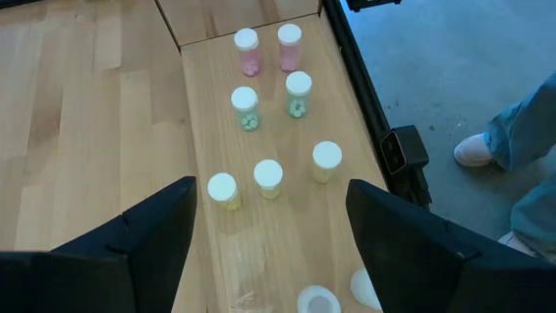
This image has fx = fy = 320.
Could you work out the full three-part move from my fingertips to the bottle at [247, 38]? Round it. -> Left: 1 cm / up: 4 cm / forward: 28 cm.
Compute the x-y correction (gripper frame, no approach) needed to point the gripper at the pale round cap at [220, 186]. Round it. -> Left: 3 cm / down: 9 cm.
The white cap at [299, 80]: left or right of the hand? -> Right.
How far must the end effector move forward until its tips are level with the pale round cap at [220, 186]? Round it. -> About 17 cm.
